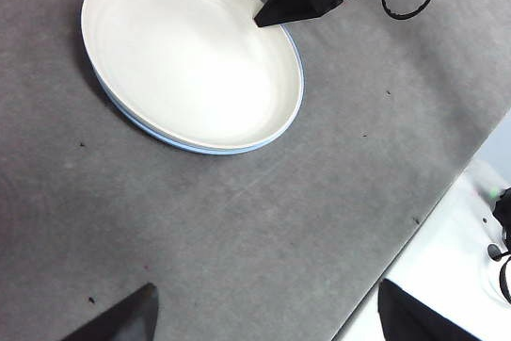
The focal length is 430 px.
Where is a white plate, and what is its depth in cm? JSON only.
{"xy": [209, 81], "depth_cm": 41.3}
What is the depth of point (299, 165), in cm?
42.2
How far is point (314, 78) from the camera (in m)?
0.476
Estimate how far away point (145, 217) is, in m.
0.339
